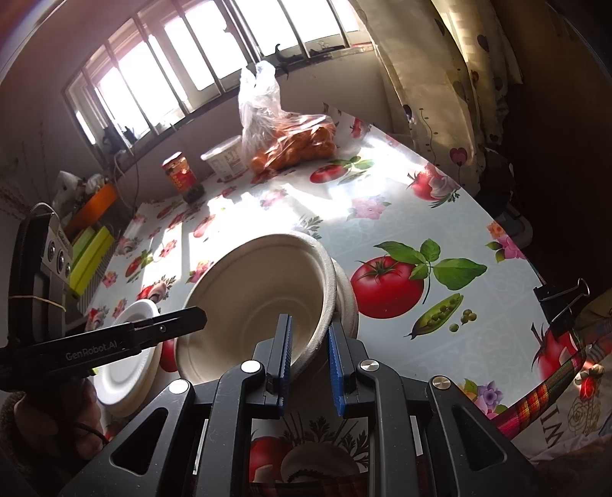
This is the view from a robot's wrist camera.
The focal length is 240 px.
8.6 inches — is the spot at (344, 176) closer than that to the camera?
a: Yes
b: No
b

20 inches — is the spot at (162, 304) closer than that to the camera?
a: No
b: Yes
b

9.4 inches — is the spot at (255, 76) closer than that to the camera?
a: No
b: Yes
a

9 inches — is the spot at (446, 165) closer than that to the camera?
a: No
b: Yes
a

